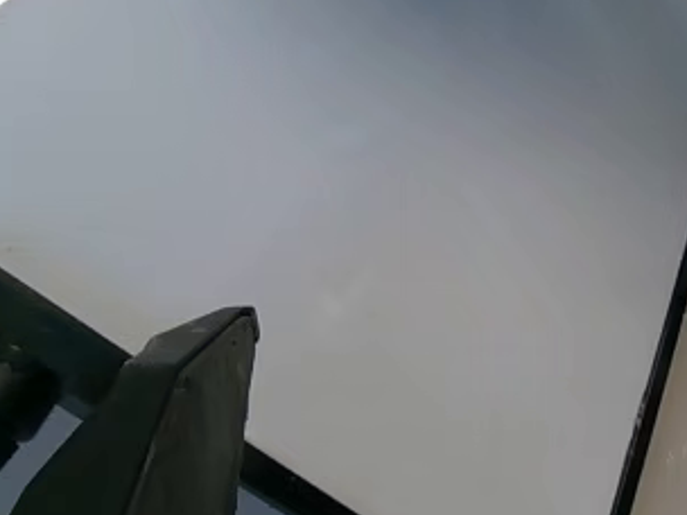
Checking: how far is point 109,267 from my camera right now (centimetres)? ~6.8 cm
From the camera, how far is point 477,138 (centimetres)? ~9.3 cm
how far away is point 464,168 from the camera in this shot
(in centimetres) ~9.1 cm
Could you check which is nearer to the camera, point 554,123 or point 444,475? point 444,475
In this picture, how far from the camera is point 279,238 (centimetres)? ~7.7 cm
